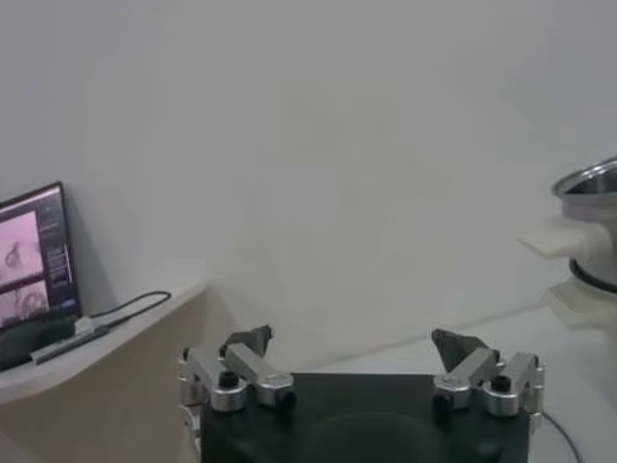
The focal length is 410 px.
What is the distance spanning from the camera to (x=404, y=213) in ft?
2.144

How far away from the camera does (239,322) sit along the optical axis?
739 mm

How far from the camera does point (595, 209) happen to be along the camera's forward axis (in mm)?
281

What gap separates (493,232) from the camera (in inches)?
24.62

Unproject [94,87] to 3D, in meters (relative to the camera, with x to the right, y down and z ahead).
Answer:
(-0.371, -0.250, 0.744)

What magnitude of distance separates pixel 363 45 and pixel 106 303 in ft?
2.098

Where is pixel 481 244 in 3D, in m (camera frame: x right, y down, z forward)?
(0.273, 0.021, 0.632)

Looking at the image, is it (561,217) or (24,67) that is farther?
(24,67)

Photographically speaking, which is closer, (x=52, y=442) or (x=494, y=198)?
(x=494, y=198)

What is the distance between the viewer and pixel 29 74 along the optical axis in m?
0.769

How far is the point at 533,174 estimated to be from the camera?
0.602m

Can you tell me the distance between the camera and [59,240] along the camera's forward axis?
0.760m

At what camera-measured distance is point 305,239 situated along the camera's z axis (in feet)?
2.278

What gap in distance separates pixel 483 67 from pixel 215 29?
0.429 meters

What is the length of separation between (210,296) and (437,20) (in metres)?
0.582

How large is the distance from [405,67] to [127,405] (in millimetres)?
779

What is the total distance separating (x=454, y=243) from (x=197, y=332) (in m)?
0.474

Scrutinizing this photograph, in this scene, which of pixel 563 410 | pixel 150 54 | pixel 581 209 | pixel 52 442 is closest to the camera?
pixel 581 209

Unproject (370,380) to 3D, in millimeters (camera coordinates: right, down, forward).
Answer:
(25, 59, 163)

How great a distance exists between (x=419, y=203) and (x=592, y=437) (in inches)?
15.05

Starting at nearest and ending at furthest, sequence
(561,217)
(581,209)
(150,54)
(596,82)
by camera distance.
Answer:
1. (581,209)
2. (561,217)
3. (596,82)
4. (150,54)

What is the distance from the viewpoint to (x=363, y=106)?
2.122ft

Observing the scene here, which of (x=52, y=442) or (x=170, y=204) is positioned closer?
(x=170, y=204)
